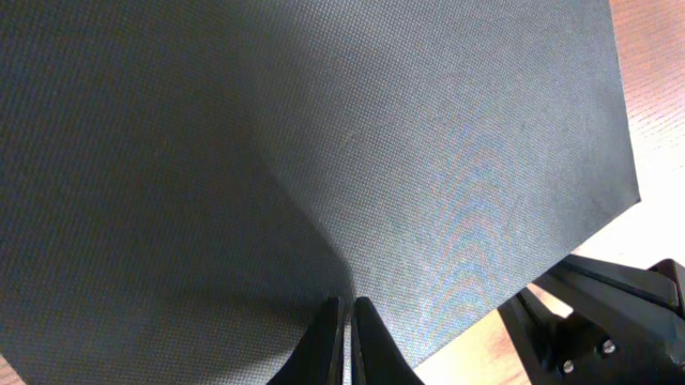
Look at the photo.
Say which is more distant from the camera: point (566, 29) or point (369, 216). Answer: Point (566, 29).
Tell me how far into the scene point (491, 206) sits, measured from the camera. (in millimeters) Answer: 118 millimetres.
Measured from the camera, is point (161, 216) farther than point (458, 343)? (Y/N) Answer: N.
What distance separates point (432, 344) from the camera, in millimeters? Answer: 111 millimetres.
